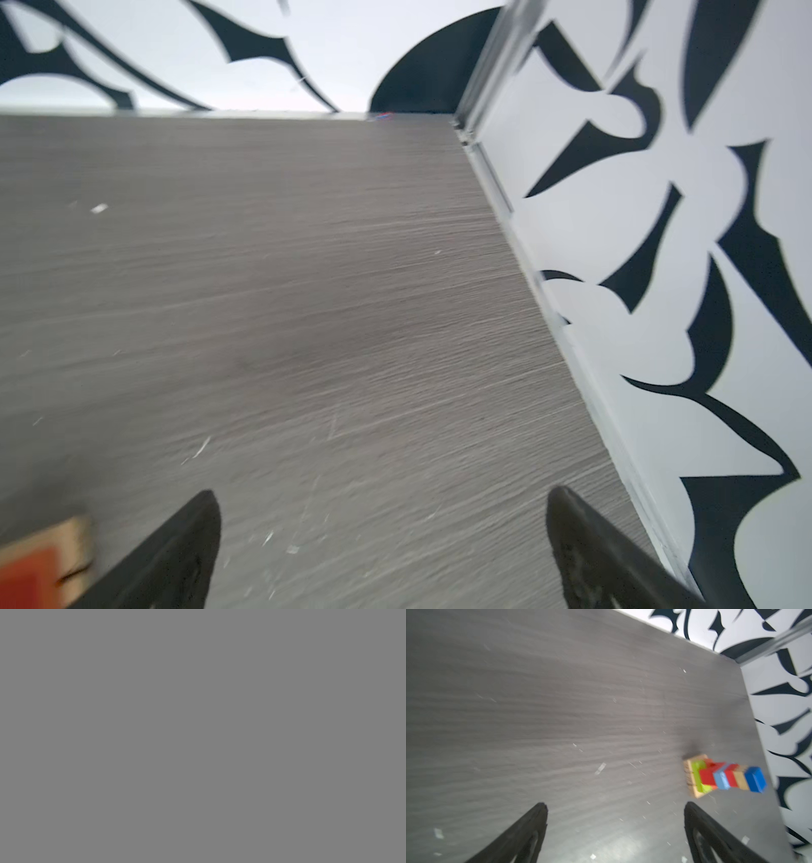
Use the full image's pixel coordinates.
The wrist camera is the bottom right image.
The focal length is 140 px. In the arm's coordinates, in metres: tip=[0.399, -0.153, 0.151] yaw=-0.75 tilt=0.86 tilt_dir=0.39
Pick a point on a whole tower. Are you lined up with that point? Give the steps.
Whole tower: pixel (722, 778)
Going straight down, the gripper lands at: (572, 793)
Gap right in the image ≈ 0.252 m
Gap up in the image ≈ 0.019 m
Image right, in the arm's axes = (cos(yaw), sin(yaw)) = (cos(-0.75), sin(-0.75)) = (0.732, -0.682)
Image up, in the arm's axes = (-sin(yaw), cos(yaw)) = (0.682, 0.732)
Move = gap right · image right + gap up · image up = 0.252 · (0.732, -0.682) + 0.019 · (0.682, 0.732) = (0.197, -0.158) m
New position = tip + move = (0.399, -0.153) + (0.197, -0.158) = (0.596, -0.311) m
Distance to move = √(0.197² + (-0.158)²) = 0.253 m
Lined up (within 0.02 m)? 0.253 ≥ 0.02, so no
